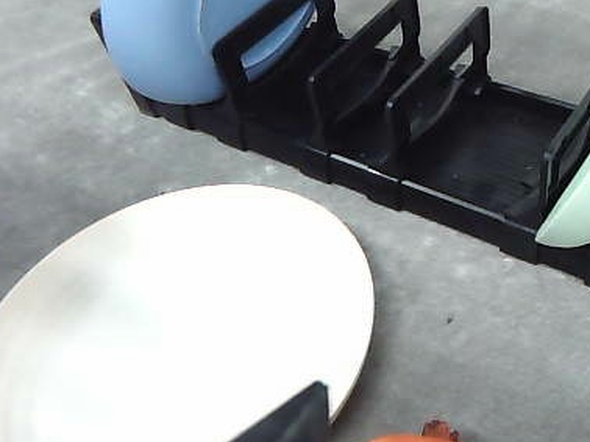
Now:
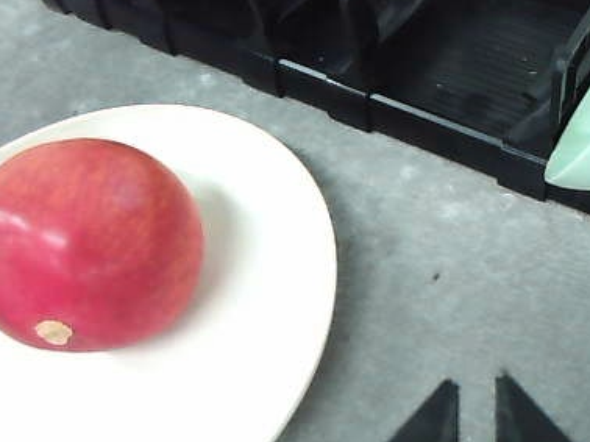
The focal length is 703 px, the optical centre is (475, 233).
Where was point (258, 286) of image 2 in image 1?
[308, 325]
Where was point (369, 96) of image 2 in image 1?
[400, 182]
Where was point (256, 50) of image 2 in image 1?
[313, 147]
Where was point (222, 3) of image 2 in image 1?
[285, 111]
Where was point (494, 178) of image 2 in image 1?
[497, 247]
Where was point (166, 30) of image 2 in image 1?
[241, 131]
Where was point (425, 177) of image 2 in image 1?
[442, 245]
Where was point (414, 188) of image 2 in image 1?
[433, 253]
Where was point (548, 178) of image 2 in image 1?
[536, 240]
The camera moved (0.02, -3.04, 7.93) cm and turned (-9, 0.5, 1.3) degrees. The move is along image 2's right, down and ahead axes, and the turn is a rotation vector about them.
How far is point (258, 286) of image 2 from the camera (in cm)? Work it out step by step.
Same point in image 1: (308, 325)
Lens distortion: small
Without the rotation = (308, 325) rotated by (9, -0.5, -1.3) degrees = (304, 218)
Disparity in y = 218 - 286 = -68 px
Pixels from centre = 218 - 233 = -15 px
Depth = (focal length × move down - pixels from centre × move ahead) / disparity = (703 × (-3.04) - (-15) × 7.93) / (-68) = (-2137.12 - (-118.95)) / (-68) = -2018.17 / (-68) = 29.7 cm
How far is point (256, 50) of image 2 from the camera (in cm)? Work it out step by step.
Same point in image 1: (313, 147)
Lens distortion: small
Without the rotation = (313, 147) rotated by (9, -0.5, -1.3) degrees = (298, 35)
Disparity in x = 298 - 256 = 42 px
Pixels from centre = 298 - 475 = -177 px
Depth = (focal length × move right - pixels from centre × move ahead) / disparity = (703 × 0.02 - (-177) × 7.93) / 42 = (14.06 - (-1403.61)) / 42 = 1417.67 / 42 = 33.8 cm
